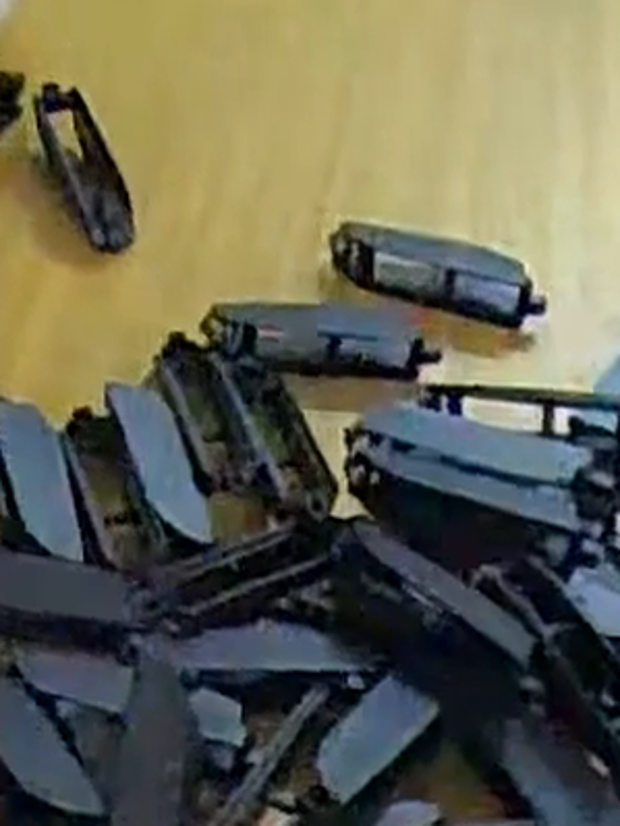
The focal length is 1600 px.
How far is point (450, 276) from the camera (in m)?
0.54
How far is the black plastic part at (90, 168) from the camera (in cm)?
56.3
